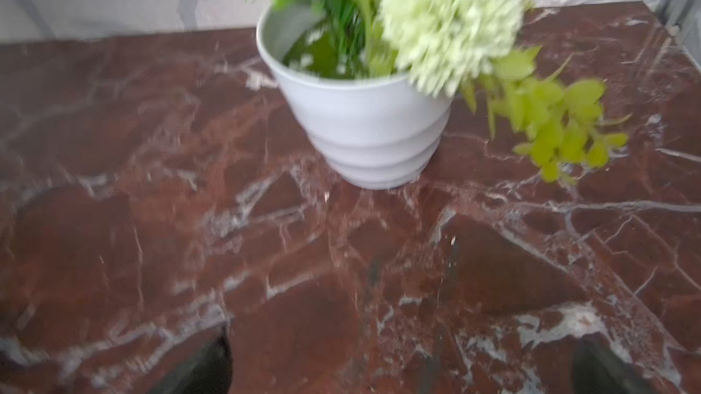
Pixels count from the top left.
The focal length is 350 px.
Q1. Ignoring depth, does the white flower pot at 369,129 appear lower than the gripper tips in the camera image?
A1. no

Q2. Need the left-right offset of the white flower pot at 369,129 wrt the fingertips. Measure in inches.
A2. 0.5 to the left

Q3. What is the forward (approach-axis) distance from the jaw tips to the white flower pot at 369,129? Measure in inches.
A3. 4.9

